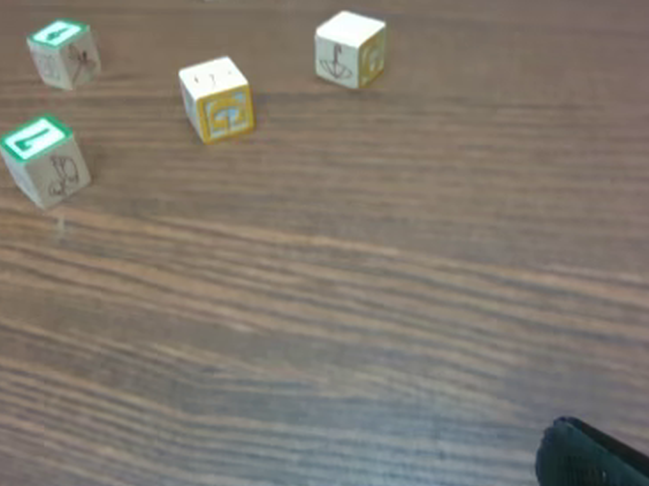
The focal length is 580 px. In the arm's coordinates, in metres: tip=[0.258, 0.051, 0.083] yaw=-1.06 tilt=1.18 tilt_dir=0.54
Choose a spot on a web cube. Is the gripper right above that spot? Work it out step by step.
Web cube: pixel (213, 83)
Spot straight below the gripper: below the image
Offset right in the image ≈ -0.034 m
Offset up in the image ≈ 0.221 m
Image right, in the arm's axes = (cos(yaw), sin(yaw)) = (cos(-1.06), sin(-1.06)) = (0.489, -0.872)
Image up, in the arm's axes = (-sin(yaw), cos(yaw)) = (0.872, 0.489)
Move = offset right × image right + offset up × image up = -0.034 × (0.489, -0.872) + 0.221 × (0.872, 0.489) = (0.176, 0.138) m
Goal = tip + move = (0.258, 0.051) + (0.176, 0.138) = (0.434, 0.189) m
Distance to move = √(0.176² + 0.138²) = 0.224 m
Lined up (within 0.02 m)? 0.224 ≥ 0.02, so no
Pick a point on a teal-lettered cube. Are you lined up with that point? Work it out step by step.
Teal-lettered cube: pixel (41, 151)
Spot straight below the gripper: below the image
Offset right in the image ≈ -0.112 m
Offset up in the image ≈ 0.173 m
Image right, in the arm's axes = (cos(yaw), sin(yaw)) = (cos(-1.06), sin(-1.06)) = (0.489, -0.872)
Image up, in the arm's axes = (-sin(yaw), cos(yaw)) = (0.872, 0.489)
Move = offset right × image right + offset up × image up = -0.112 × (0.489, -0.872) + 0.173 × (0.872, 0.489) = (0.096, 0.182) m
Goal = tip + move = (0.258, 0.051) + (0.096, 0.182) = (0.354, 0.233) m
Distance to move = √(0.096² + 0.182²) = 0.206 m
Lined up (within 0.02 m)? 0.206 ≥ 0.02, so no
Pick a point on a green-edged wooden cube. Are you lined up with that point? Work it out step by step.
Green-edged wooden cube: pixel (64, 48)
Spot straight below the gripper: below the image
Offset right in the image ≈ -0.129 m
Offset up in the image ≈ 0.277 m
Image right, in the arm's axes = (cos(yaw), sin(yaw)) = (cos(-1.06), sin(-1.06)) = (0.489, -0.872)
Image up, in the arm's axes = (-sin(yaw), cos(yaw)) = (0.872, 0.489)
Move = offset right × image right + offset up × image up = -0.129 × (0.489, -0.872) + 0.277 × (0.872, 0.489) = (0.178, 0.248) m
Goal = tip + move = (0.258, 0.051) + (0.178, 0.248) = (0.436, 0.299) m
Distance to move = √(0.178² + 0.248²) = 0.305 m
Lined up (within 0.02 m)? 0.305 ≥ 0.02, so no
